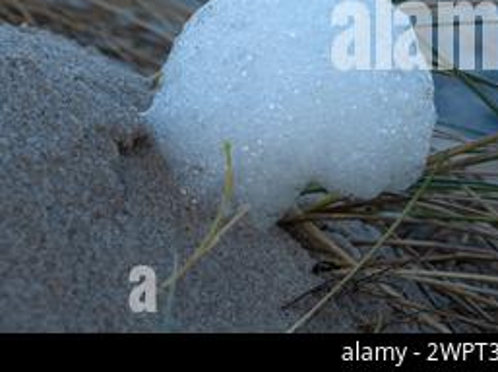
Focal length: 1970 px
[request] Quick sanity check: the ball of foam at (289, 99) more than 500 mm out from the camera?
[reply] yes
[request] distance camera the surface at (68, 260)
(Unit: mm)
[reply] about 739 mm
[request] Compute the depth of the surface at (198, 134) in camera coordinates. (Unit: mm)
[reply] about 793 mm
